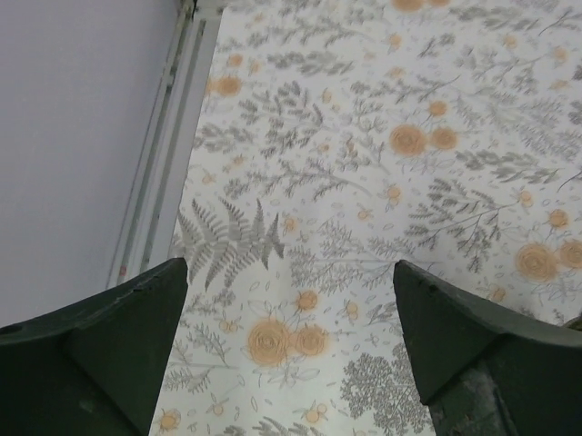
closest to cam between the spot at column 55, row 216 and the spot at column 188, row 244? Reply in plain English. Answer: The spot at column 55, row 216.
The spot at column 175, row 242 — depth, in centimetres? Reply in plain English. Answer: The depth is 38.2 centimeters.
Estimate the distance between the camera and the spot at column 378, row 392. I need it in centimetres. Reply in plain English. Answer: Around 33.1 centimeters.
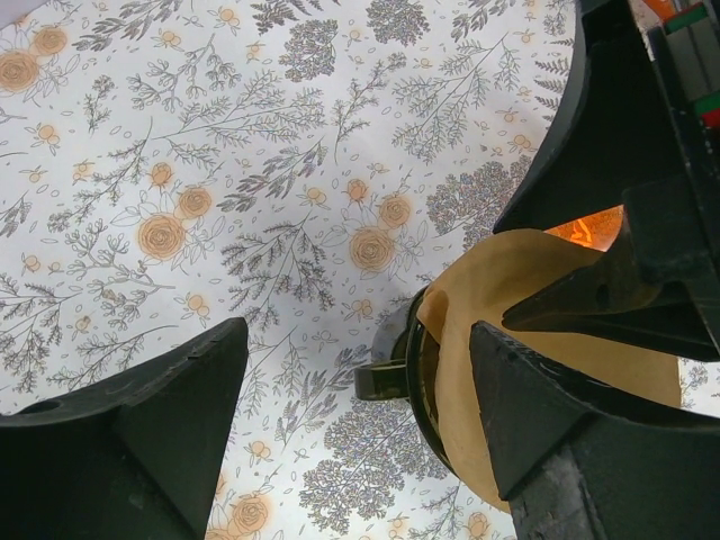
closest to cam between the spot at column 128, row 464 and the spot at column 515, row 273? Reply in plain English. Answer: The spot at column 128, row 464.
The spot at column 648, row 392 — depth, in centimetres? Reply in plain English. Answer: The depth is 16.6 centimeters.
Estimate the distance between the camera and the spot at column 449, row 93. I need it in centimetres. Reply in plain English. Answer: Around 41.8 centimeters.
